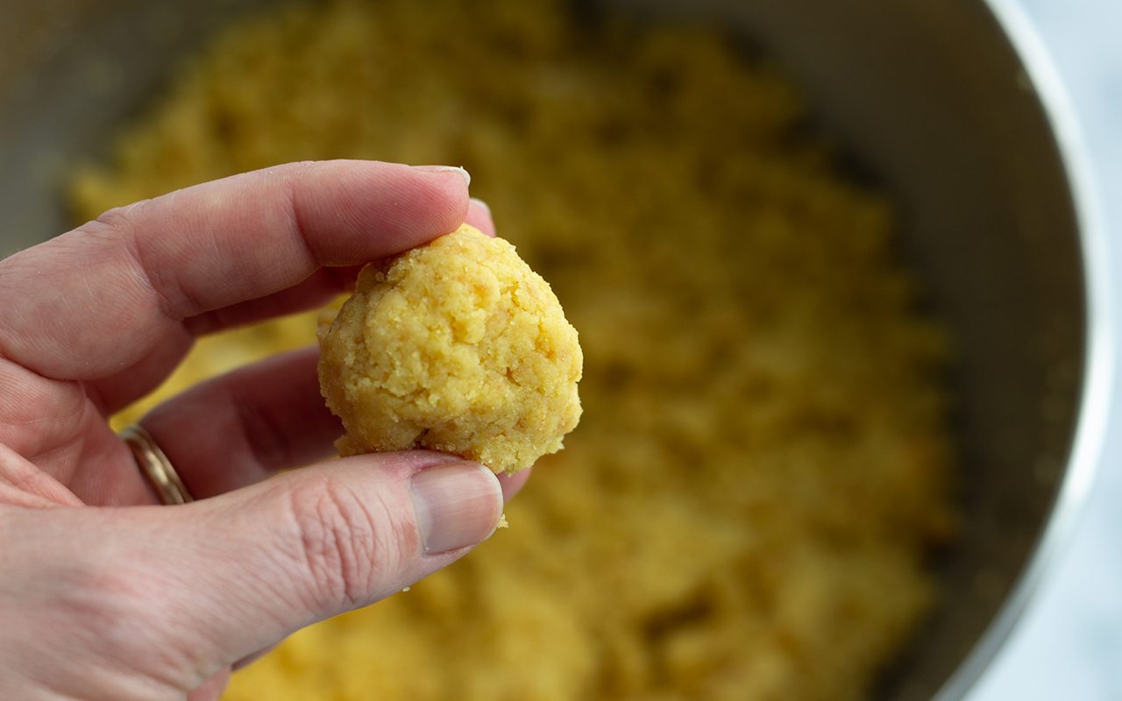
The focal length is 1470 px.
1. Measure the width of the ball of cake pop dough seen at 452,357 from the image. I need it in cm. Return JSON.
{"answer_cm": 3.5}
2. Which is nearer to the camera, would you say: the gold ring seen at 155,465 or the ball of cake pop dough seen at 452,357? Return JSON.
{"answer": "ball of cake pop dough"}
